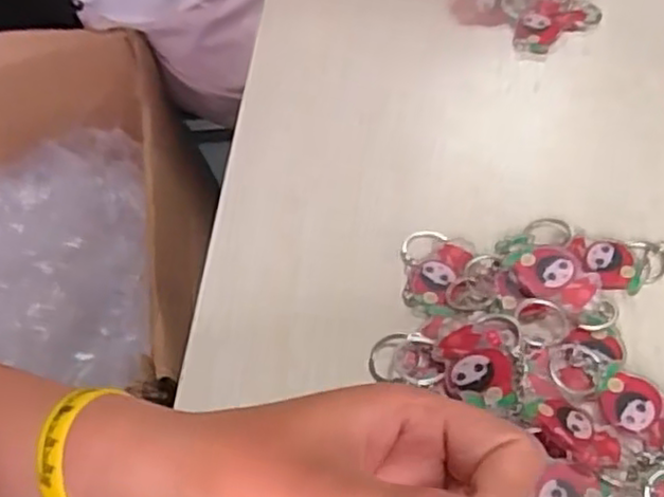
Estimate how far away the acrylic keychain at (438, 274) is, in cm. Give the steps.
Edges: (432, 231), (432, 316)
Physical span: about 4.2 cm
Apparent span = 316 - 231 = 85 px
Focal length: about 720 px
Depth = focal length * physical span / apparent span = 720 * 4.2 / 85 = 35.6 cm
